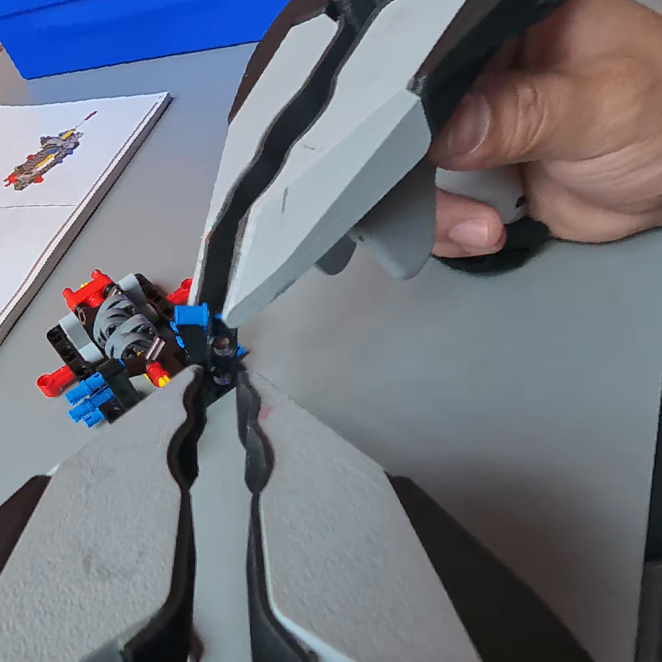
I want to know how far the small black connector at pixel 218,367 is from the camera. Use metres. 0.140 m.
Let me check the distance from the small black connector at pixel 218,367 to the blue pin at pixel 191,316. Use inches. 0.6 in.
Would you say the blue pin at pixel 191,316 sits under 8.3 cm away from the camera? No.
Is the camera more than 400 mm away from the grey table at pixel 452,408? No.
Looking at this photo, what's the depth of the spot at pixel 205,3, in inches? 17.1 in.
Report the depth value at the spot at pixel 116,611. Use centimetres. 6.2 cm.
